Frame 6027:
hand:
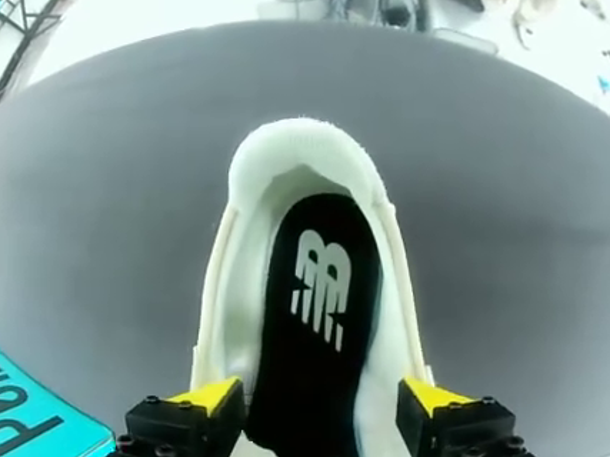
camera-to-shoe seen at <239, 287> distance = 12.5 cm
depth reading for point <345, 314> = 14.1 cm
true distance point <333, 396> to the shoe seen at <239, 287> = 7.2 cm
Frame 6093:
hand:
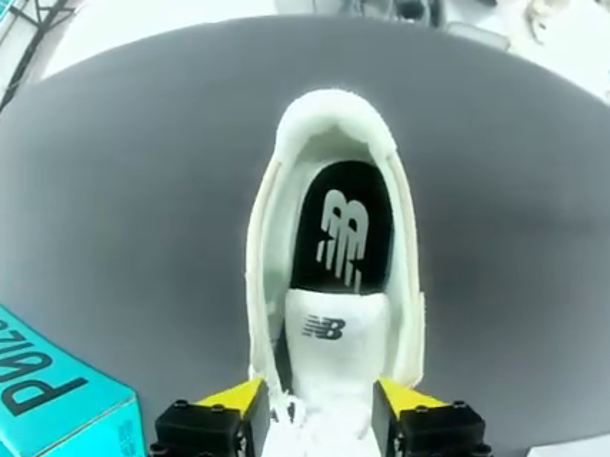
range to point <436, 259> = 20.9 cm
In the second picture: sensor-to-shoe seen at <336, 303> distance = 13.3 cm
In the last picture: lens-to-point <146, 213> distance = 25.3 cm
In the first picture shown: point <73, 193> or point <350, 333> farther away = Point <73, 193>
